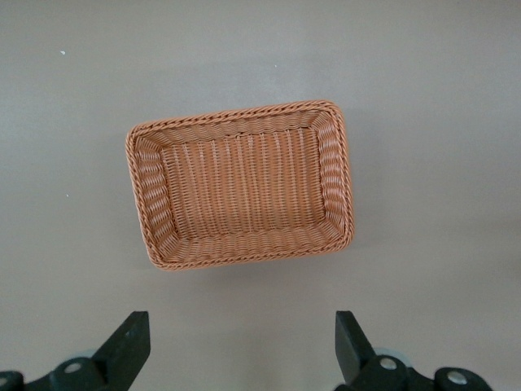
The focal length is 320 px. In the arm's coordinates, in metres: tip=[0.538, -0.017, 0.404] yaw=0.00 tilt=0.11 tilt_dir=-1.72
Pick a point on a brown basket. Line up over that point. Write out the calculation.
Brown basket: pixel (155, 236)
Going straight down, the gripper lands at: (260, 190)
Gap right in the picture ≈ -0.176 m
Gap up in the picture ≈ -0.067 m
Picture right, in the arm's axes = (cos(yaw), sin(yaw)) = (cos(0.00), sin(0.00)) = (1.000, 0.000)
Picture up, in the arm's axes = (-sin(yaw), cos(yaw)) = (0.000, 1.000)
Move = gap right · picture right + gap up · picture up = -0.176 · (1.000, 0.000) + (-0.067) · (0.000, 1.000) = (-0.176, -0.067) m
New position = tip + move = (0.538, -0.017) + (-0.176, -0.067) = (0.362, -0.084) m
Distance to move = √((-0.176)² + (-0.067)²) = 0.188 m
Lined up before moving (within 0.02 m)? 0.188 ≥ 0.02, so no
